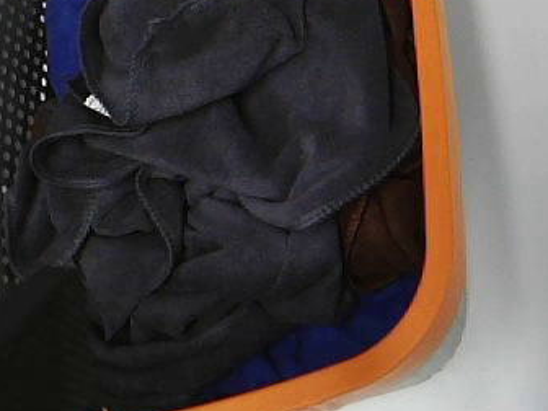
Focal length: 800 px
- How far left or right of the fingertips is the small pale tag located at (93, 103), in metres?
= left by 0.12
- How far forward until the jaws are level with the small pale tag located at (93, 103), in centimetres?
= 30
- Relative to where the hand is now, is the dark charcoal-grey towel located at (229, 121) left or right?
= left
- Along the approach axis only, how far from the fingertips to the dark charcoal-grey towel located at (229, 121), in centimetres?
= 28
